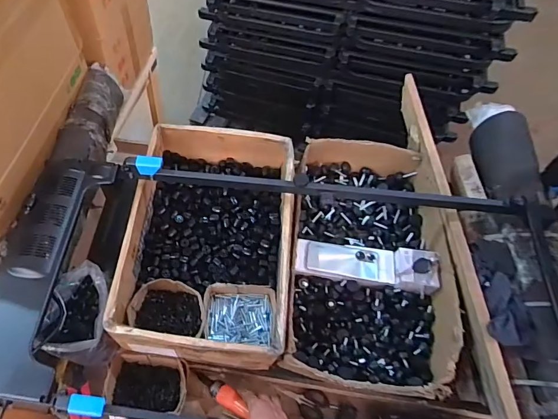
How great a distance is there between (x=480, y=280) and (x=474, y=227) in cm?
14.3

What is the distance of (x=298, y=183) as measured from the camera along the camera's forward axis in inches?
33.23

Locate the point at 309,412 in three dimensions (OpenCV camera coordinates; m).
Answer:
(0.058, 0.445, 0.878)

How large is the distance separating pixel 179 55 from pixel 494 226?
2091 mm

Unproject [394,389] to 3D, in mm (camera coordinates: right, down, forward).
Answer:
(202, 330, 761)

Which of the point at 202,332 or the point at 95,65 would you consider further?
the point at 95,65

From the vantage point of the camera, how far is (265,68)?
173.9 cm

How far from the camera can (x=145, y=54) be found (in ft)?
4.275

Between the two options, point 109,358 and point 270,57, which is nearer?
point 109,358

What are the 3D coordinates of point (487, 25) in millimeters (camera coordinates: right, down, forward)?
(708, -641, 1568)

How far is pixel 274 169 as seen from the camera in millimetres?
1068

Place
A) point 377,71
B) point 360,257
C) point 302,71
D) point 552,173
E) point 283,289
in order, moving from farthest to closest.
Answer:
1. point 302,71
2. point 377,71
3. point 552,173
4. point 360,257
5. point 283,289

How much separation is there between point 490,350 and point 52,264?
0.818 m

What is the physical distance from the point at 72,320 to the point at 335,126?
1.375 metres

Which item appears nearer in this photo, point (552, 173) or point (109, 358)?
point (109, 358)

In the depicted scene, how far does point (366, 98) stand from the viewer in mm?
1605

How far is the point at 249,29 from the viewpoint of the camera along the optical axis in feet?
5.236

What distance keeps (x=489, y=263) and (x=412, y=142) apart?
38.2 cm

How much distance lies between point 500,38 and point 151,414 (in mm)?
1570

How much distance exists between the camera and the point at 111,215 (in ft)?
3.426

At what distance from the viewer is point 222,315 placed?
0.877 metres

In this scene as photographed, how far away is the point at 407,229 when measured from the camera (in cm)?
106.4

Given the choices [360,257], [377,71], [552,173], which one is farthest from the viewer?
[377,71]
